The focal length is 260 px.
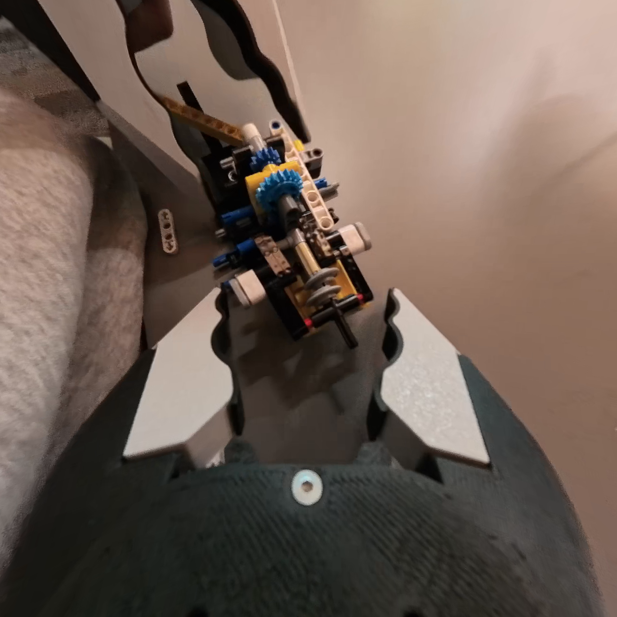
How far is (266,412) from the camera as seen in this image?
14.1 cm

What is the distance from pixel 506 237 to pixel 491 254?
18 mm

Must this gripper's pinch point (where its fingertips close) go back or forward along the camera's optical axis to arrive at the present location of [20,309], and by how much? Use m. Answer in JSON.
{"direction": "back", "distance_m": 0.077}

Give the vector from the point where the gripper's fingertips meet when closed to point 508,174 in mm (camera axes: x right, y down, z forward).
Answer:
(143, -82, 33)

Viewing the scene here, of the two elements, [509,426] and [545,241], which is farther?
[545,241]

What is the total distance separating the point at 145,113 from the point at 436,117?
198 mm

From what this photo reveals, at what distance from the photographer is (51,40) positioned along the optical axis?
0.311 ft

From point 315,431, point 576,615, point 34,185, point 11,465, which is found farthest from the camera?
point 315,431

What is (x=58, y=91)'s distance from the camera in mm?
192

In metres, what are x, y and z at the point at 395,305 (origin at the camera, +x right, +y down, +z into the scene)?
(0.039, -0.001, 0.117)

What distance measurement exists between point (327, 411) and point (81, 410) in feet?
0.390

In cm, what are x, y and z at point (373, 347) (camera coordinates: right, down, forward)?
(3.8, 2.3, 15.2)

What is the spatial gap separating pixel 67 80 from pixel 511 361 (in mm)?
367

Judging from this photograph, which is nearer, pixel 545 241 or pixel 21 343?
pixel 21 343

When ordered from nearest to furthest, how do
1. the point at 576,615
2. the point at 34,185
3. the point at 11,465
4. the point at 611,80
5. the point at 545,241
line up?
the point at 576,615
the point at 11,465
the point at 34,185
the point at 545,241
the point at 611,80

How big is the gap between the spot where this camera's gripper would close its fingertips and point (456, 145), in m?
0.156

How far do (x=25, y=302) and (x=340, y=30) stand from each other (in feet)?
0.965

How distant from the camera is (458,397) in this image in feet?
0.237

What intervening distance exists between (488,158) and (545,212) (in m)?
0.054

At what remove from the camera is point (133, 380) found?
0.252 feet

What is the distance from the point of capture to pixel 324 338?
0.153 m

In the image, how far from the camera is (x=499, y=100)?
0.666ft

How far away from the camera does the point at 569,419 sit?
0.143 metres

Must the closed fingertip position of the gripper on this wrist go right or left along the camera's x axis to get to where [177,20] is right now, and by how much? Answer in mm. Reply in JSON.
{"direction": "left", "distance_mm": 110}

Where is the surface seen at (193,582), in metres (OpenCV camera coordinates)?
(-0.017, 0.041, 0.039)

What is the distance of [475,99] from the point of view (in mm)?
203
